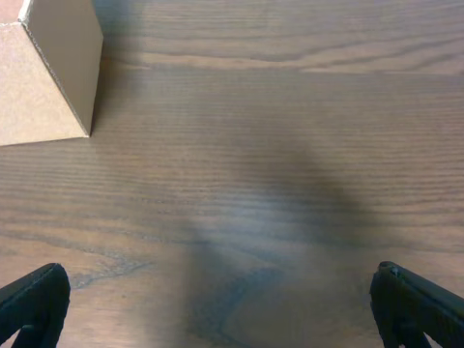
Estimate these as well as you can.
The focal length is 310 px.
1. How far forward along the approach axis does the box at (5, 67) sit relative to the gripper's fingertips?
12.4 centimeters more.
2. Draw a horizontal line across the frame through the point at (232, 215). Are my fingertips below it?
Yes.
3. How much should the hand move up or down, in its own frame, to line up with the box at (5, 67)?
It's 5.1 centimeters up.
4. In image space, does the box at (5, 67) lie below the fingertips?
No.
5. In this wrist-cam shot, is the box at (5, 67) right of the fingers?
No
